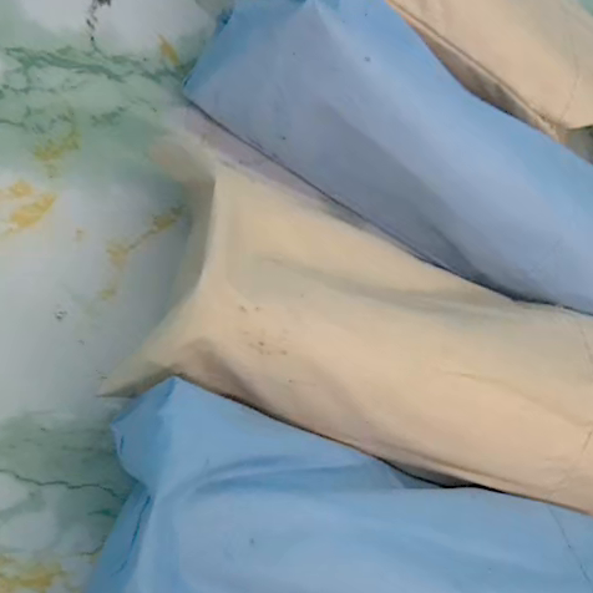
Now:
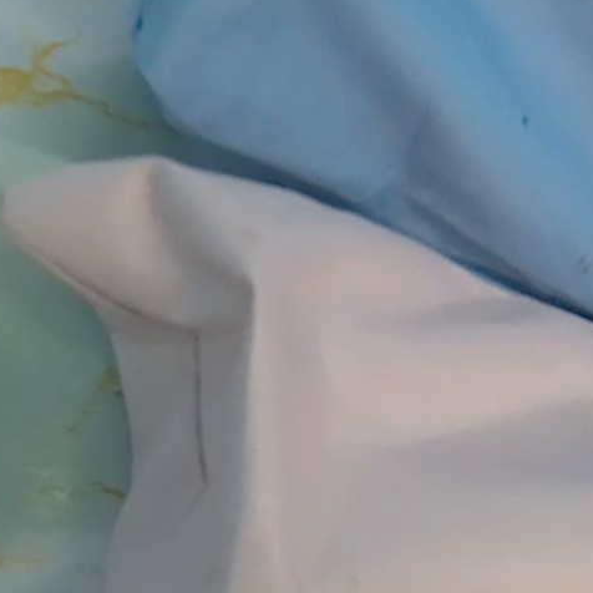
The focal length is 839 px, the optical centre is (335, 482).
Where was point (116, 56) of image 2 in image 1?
out of view
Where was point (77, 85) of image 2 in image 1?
out of view
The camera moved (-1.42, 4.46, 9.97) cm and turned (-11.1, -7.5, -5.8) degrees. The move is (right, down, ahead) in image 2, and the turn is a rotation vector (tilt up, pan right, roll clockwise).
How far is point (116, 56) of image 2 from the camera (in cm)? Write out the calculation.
Match in image 1: out of view, so can't triangulate
Estimated depth ~ 11.1 cm
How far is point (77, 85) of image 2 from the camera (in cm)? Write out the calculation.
Match in image 1: out of view, so can't triangulate
Estimated depth ~ 10.9 cm
